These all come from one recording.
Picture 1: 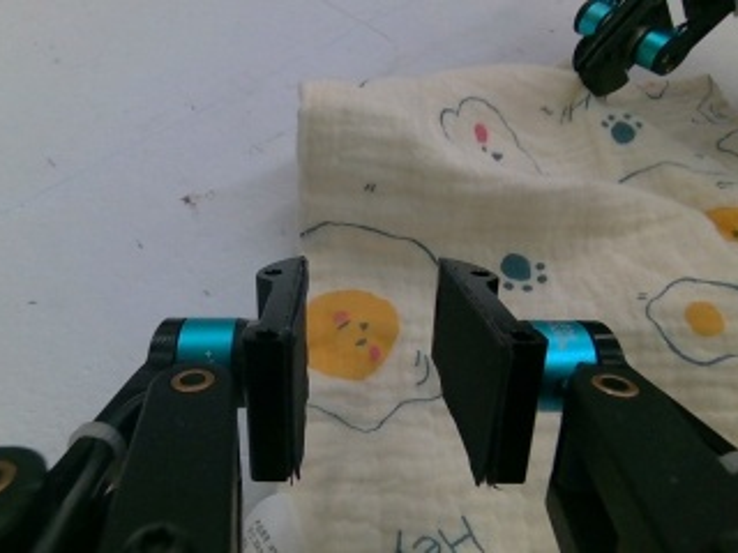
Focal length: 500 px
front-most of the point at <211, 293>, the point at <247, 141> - The point at <211, 293>
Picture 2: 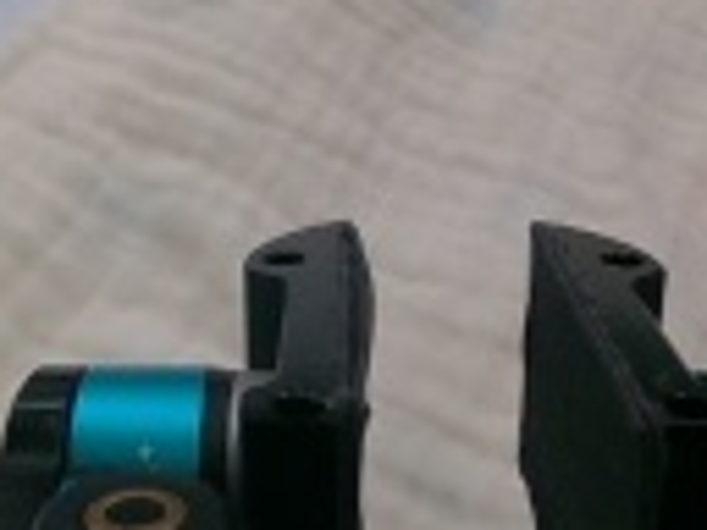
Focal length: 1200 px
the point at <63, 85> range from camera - 0.186 m
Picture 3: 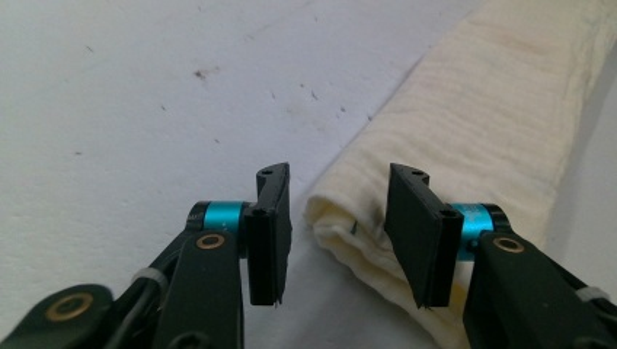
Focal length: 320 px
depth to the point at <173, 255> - 0.070 m
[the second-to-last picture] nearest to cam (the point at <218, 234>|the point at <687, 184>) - The point at <218, 234>
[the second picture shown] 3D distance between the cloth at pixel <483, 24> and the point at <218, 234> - 0.079 m
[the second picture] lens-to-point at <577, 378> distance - 0.088 m
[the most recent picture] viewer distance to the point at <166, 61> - 0.162 m
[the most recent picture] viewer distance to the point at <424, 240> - 0.075 m
